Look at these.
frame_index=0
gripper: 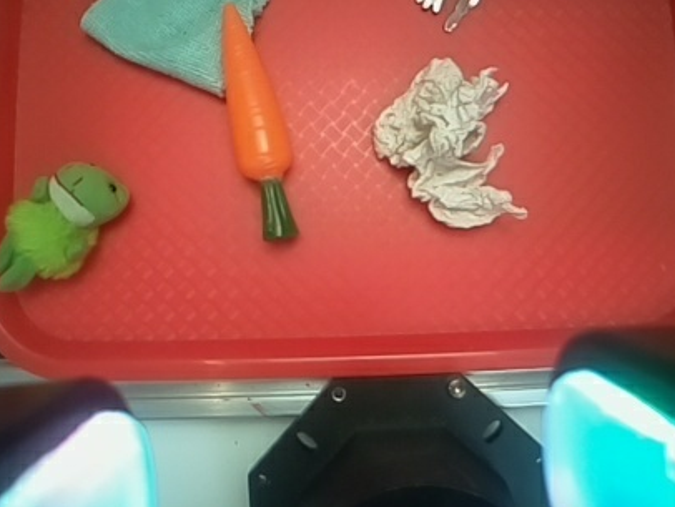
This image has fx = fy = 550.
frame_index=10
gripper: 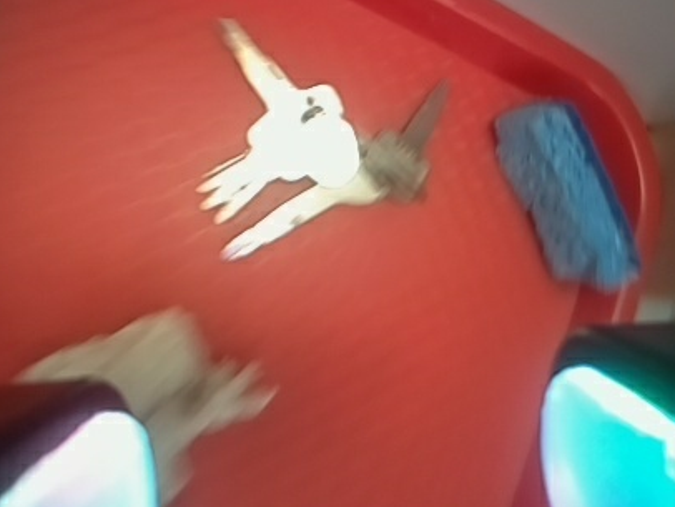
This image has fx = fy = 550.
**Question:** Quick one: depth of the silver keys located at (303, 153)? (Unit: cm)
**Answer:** 18.6 cm.

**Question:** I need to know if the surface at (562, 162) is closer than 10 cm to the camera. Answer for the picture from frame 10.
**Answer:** No.

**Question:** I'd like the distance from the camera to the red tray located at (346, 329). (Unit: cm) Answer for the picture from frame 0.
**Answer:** 28.8 cm.

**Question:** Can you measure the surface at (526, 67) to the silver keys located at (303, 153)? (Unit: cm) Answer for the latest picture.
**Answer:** 9.3 cm.

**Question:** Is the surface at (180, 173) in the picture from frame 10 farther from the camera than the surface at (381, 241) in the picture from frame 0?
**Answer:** No.

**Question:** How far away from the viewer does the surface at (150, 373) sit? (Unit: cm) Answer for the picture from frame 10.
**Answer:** 14.9 cm.

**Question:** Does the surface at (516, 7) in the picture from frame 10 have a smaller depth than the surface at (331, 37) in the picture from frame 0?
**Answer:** Yes.

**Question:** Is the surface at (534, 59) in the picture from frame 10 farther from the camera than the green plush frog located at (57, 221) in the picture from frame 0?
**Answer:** No.

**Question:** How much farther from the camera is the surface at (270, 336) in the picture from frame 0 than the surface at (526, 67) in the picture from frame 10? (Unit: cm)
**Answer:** 8.5 cm.

